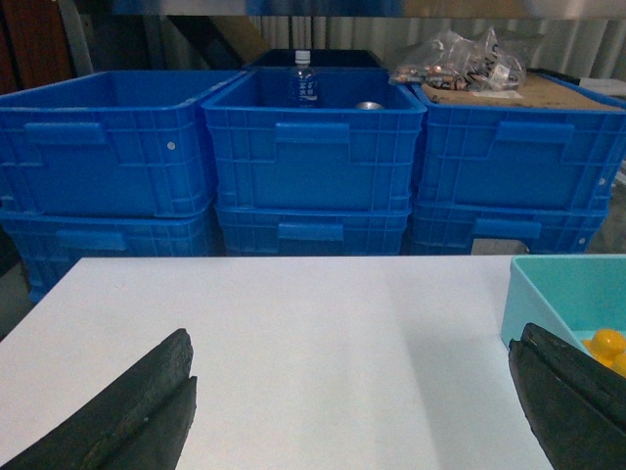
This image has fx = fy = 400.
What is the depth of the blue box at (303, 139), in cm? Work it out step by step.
Physical size ≈ 28.7 cm
Endpoints: (213, 137), (414, 142)
Apparent size = √((414 - 213)² + (142 - 137)²) = 201 px
Depth = focal length · physical size / apparent size = 400 · 28.7 / 201 = 57.1 cm
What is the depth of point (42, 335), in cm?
45.5
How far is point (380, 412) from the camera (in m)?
0.36
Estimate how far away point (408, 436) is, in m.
0.34
